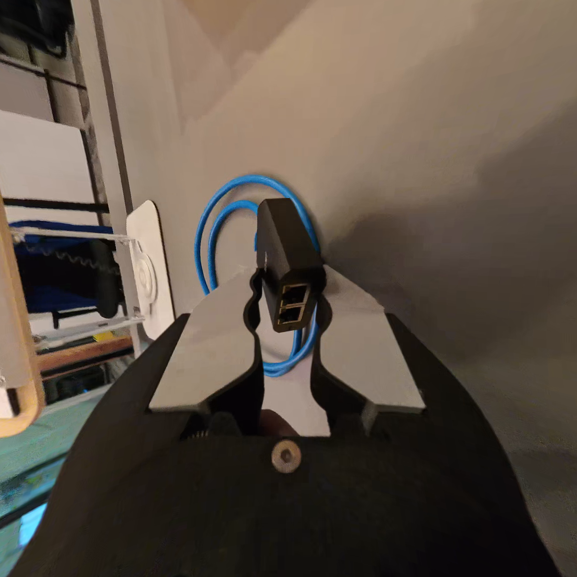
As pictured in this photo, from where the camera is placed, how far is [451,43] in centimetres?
9.7

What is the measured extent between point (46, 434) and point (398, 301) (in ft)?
24.111

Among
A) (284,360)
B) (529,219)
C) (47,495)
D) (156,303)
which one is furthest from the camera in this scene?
(47,495)

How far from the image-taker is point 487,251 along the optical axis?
0.326 ft

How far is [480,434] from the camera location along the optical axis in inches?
2.21

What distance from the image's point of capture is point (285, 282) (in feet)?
0.333

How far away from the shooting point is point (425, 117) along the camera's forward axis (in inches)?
4.22

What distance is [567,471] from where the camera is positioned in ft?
0.304

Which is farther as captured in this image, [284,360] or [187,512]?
[284,360]

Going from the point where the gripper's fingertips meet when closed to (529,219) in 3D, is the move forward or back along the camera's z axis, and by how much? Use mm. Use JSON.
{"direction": "back", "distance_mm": 53}

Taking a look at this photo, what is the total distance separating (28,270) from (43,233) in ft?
6.056

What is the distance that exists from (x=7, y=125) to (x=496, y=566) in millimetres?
5224

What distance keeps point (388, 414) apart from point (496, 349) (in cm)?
7.6

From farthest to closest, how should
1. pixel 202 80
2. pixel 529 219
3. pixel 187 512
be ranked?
1. pixel 202 80
2. pixel 529 219
3. pixel 187 512

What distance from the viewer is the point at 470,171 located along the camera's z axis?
0.326 feet

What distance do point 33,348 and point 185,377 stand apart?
348mm

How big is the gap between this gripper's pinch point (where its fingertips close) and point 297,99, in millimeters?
109

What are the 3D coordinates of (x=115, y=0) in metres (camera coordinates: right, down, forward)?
(-0.236, -0.395, 0.332)

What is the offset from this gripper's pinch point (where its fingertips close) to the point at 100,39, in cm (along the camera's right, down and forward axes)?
(-31.5, -40.6, 26.1)

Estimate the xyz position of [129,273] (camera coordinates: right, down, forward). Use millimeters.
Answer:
(-336, -31, 511)

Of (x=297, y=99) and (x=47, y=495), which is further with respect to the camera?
(x=47, y=495)

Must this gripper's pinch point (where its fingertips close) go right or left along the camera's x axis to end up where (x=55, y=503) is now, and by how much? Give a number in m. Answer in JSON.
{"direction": "left", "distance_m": 0.044}

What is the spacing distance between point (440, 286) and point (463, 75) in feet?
0.280

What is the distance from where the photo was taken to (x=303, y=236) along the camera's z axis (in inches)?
4.24

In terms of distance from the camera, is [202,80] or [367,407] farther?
[202,80]

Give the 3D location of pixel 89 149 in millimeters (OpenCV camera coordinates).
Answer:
(-3071, -2145, 3728)

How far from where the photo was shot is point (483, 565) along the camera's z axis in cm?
3.7
